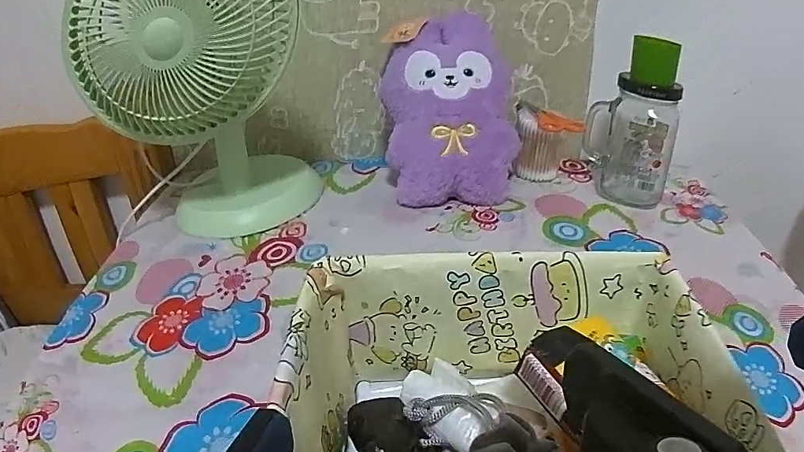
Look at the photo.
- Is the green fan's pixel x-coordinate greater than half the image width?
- no
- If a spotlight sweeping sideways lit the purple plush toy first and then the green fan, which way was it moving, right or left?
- left
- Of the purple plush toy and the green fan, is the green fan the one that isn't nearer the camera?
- no
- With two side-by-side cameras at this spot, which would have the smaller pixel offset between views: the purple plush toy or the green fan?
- the purple plush toy
